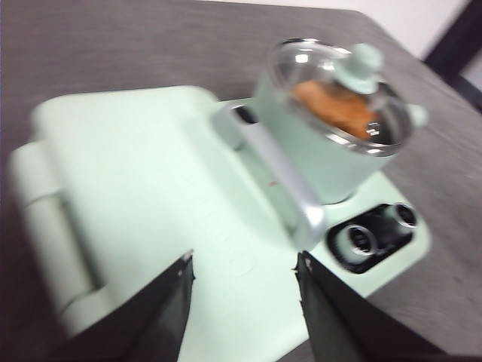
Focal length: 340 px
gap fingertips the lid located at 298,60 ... 0.304 metres
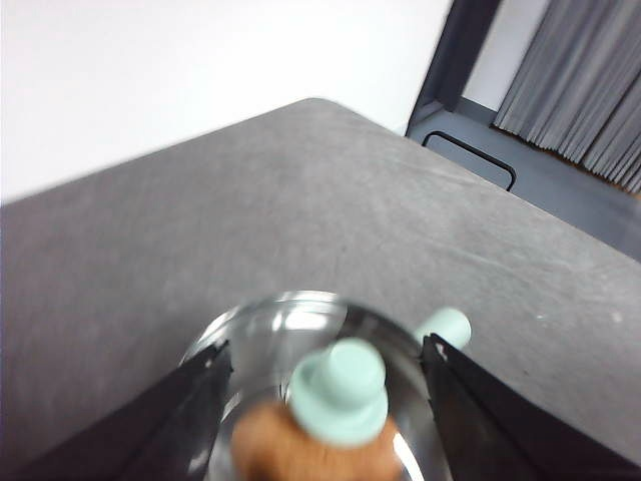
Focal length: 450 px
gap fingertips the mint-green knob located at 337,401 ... 0.089 metres
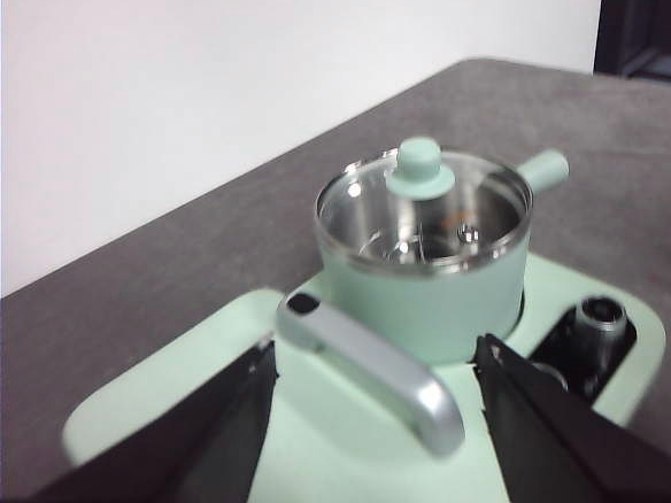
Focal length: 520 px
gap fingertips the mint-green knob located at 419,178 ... 0.247 metres
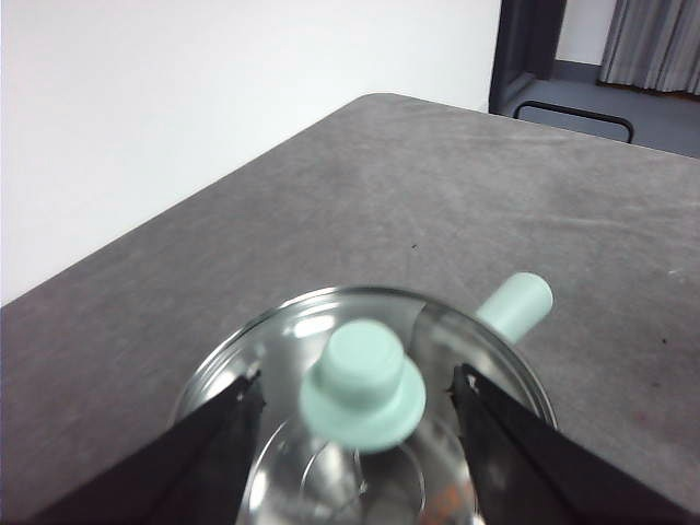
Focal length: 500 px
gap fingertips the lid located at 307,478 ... 0.145 metres
